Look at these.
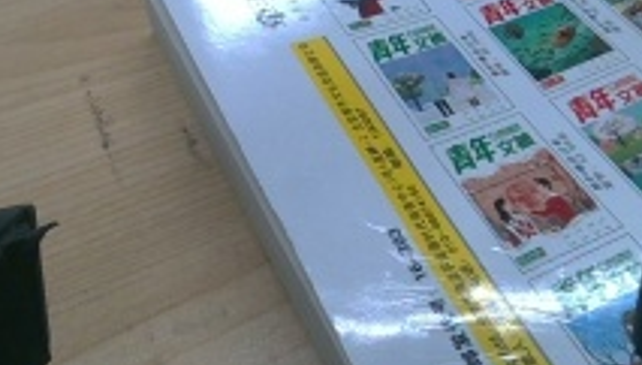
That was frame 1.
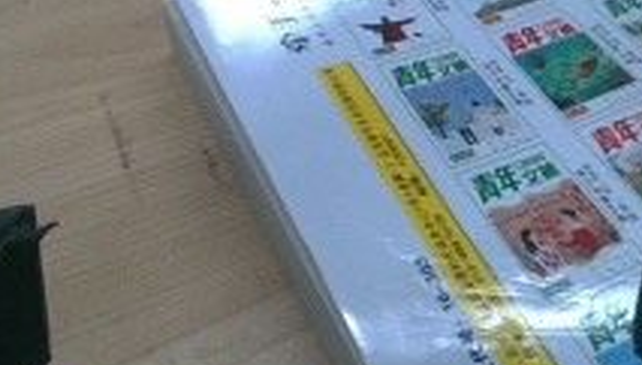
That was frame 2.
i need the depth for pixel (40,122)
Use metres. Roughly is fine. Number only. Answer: 0.18
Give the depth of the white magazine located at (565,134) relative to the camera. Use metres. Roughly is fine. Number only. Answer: 0.16
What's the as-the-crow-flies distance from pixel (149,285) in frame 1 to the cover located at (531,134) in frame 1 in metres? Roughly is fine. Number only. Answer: 0.09
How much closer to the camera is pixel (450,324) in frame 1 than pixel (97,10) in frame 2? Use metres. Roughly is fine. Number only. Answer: 0.08
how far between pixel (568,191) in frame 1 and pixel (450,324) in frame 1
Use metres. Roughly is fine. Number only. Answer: 0.04
